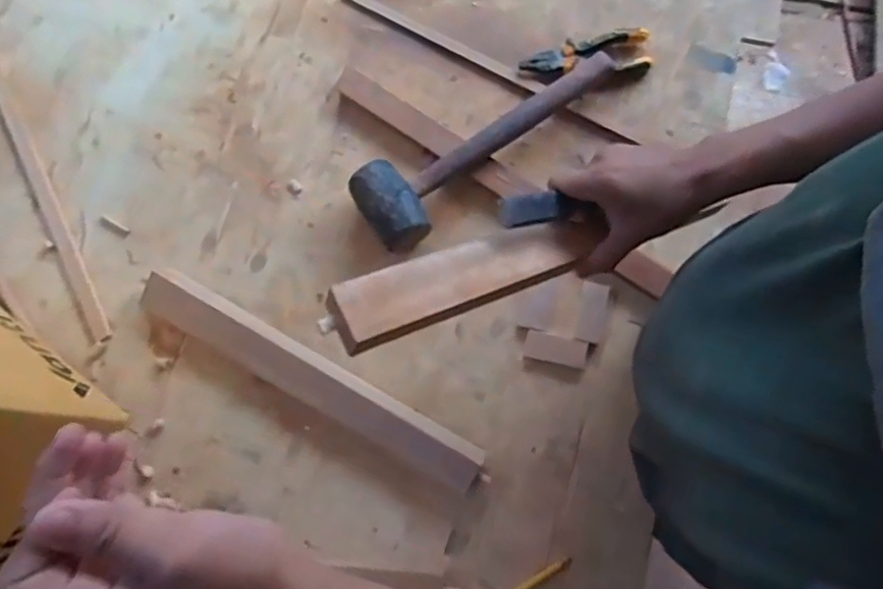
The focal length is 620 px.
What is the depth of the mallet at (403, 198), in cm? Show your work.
Edges: (382, 243), (604, 52)
Physical size across the line of sight ~ 33.5 cm
Size in pixels = sqrt((604 - 382)**2 + (243 - 52)**2) = 293 px
Distance from the camera = focal length * physical size / size in pixels = 620 * 33.5 / 293 = 70.9 cm
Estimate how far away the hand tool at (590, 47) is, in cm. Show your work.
Edges: (520, 72), (644, 28)
Physical size across the line of sight ~ 15.9 cm
Size in pixels = sqrt((644 - 520)**2 + (72 - 28)**2) = 132 px
Distance from the camera = focal length * physical size / size in pixels = 620 * 15.9 / 132 = 74.7 cm
